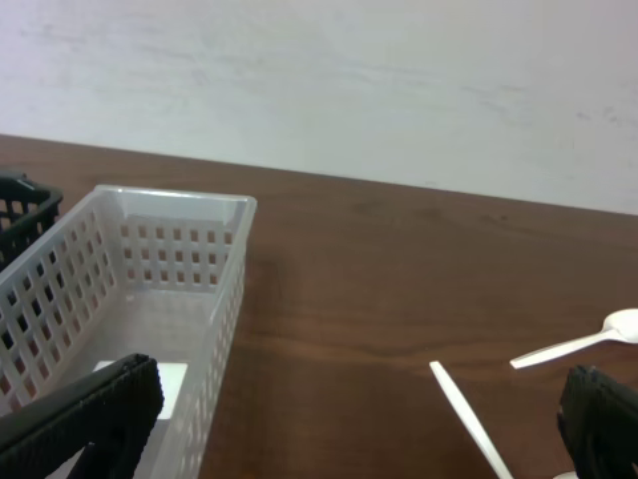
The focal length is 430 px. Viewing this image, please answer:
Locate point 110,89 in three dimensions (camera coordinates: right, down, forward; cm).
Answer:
(-27.5, -19.9, 59.7)

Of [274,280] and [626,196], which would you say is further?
[626,196]

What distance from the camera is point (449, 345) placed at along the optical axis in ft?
1.148

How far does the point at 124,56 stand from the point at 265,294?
1.280ft

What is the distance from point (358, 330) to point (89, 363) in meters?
0.197

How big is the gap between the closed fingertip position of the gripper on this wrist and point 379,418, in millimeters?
214

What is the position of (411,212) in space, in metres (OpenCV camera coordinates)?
(0.120, -0.035, 0.550)

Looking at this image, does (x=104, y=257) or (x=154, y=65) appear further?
(x=154, y=65)

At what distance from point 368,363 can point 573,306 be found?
225 mm

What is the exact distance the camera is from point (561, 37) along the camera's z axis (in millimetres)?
492

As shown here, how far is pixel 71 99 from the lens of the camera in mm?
611

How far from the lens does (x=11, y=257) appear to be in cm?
29.6

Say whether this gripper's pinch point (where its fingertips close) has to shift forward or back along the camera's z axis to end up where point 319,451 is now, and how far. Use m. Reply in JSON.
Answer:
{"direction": "forward", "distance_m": 0.172}

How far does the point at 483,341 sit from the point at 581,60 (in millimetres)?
388

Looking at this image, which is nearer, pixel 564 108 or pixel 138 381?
pixel 138 381

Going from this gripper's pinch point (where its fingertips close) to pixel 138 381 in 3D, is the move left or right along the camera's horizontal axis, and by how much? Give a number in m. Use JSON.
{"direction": "left", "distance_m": 0.047}

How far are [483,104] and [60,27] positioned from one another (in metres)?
0.542

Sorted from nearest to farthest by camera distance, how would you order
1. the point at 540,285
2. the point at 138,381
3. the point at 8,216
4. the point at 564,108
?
the point at 138,381, the point at 8,216, the point at 540,285, the point at 564,108

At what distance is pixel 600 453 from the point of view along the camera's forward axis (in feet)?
0.263

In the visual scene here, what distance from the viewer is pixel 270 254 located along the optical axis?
446mm

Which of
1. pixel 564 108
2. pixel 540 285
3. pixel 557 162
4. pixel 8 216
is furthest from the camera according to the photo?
pixel 557 162

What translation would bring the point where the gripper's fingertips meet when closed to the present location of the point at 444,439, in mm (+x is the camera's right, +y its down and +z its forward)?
(74, 97, 181)

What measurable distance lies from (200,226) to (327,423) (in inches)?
6.94

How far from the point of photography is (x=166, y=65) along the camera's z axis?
22.48 inches

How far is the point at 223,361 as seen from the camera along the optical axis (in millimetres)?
310

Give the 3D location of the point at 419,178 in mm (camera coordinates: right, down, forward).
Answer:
(146, -87, 612)

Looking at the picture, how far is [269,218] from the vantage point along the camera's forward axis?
0.507 meters
